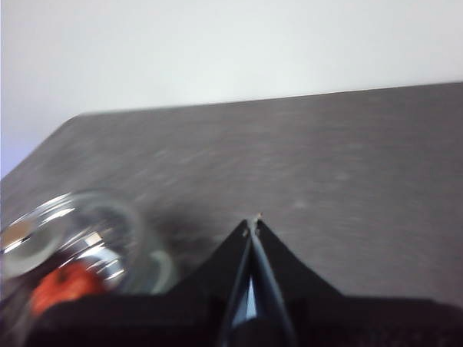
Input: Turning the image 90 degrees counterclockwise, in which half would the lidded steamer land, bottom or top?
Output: bottom
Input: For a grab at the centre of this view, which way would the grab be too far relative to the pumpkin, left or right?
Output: right
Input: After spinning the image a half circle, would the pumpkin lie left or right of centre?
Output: right
